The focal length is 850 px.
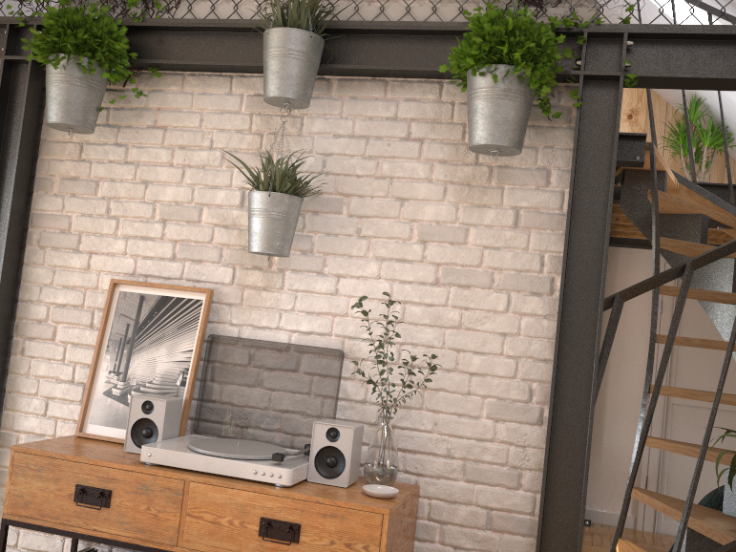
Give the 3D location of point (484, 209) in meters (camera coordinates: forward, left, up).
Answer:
(2.86, -0.40, 0.23)

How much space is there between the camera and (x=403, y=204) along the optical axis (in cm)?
294

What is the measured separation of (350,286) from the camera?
297cm

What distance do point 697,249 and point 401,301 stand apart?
72.5 inches

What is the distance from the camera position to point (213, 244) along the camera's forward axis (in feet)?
10.2

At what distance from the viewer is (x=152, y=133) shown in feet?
10.6

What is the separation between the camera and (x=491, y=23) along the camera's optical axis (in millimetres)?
2554

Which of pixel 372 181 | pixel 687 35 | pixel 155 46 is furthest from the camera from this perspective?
pixel 155 46

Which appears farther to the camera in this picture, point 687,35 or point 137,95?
point 137,95

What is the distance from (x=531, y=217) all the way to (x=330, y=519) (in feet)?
3.84

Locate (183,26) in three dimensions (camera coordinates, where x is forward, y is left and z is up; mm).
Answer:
(3118, 681, 923)

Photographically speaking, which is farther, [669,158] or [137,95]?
[669,158]

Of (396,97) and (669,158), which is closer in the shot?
(396,97)

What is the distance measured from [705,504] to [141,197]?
3351 mm

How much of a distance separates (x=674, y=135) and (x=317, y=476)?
16.7 feet

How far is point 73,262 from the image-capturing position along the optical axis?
3270 millimetres

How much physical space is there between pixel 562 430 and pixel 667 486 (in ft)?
16.0

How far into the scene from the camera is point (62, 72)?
3026 mm

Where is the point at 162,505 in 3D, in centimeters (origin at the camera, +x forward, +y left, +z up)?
(259, 62, -70)

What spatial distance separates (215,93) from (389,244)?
0.90m

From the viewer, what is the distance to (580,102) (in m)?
2.71

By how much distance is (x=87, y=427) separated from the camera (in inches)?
120

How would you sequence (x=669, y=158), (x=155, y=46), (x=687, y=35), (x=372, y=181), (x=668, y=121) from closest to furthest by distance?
1. (x=687, y=35)
2. (x=372, y=181)
3. (x=155, y=46)
4. (x=668, y=121)
5. (x=669, y=158)
